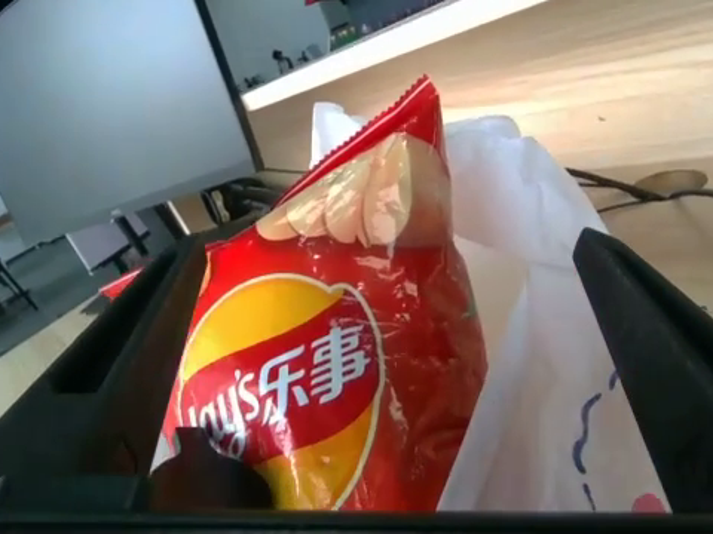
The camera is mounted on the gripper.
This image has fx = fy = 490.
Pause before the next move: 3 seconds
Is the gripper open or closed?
The gripper is open, with its fingers spread wide apart.
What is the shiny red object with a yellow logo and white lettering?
A bag of Lay's chips
Check whether the chips bag at pixel (314, 371) lies at a greater depth than the spot at pixel (701, 37). Answer yes or no.
no
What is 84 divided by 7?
12
What distance is there between the chips bag at pixel (314, 371) and the spot at pixel (106, 70)? Measure in inches. Leave out the unit.
21.6
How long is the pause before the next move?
The pause before the next move is 3 seconds.
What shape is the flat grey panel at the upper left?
Rectangular
